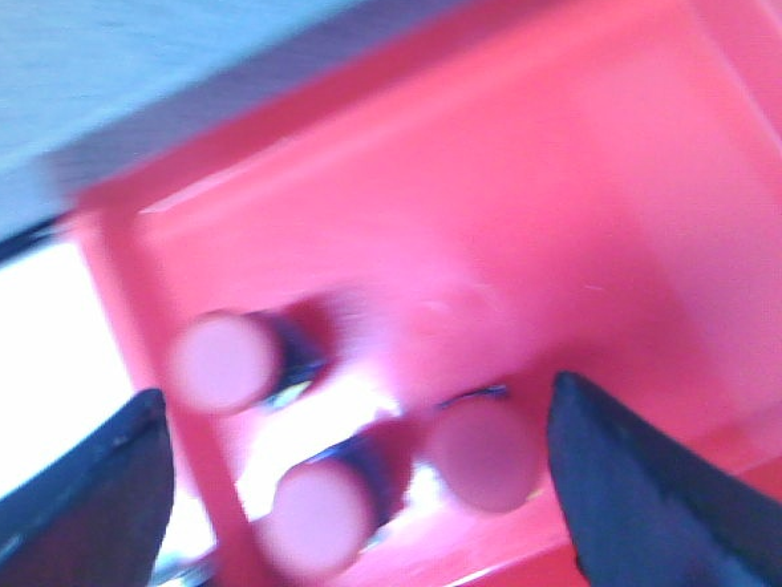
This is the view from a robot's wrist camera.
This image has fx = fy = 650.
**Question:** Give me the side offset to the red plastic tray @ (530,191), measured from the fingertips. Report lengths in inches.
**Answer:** 3.0 in to the right

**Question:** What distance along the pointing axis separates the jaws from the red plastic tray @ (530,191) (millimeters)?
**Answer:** 194 mm

